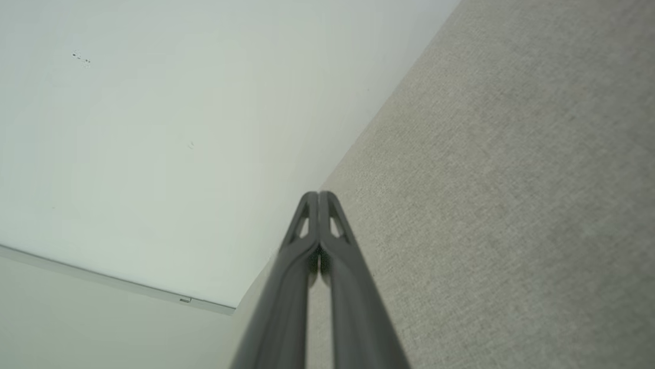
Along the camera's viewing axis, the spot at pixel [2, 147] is 63 cm out.
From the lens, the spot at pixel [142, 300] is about 95 cm away.
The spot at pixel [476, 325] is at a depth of 16 cm.
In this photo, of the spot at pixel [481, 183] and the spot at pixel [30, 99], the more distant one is the spot at pixel [30, 99].
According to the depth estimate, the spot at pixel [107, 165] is 68 cm from the camera.
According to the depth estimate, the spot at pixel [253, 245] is 85 cm from the camera.
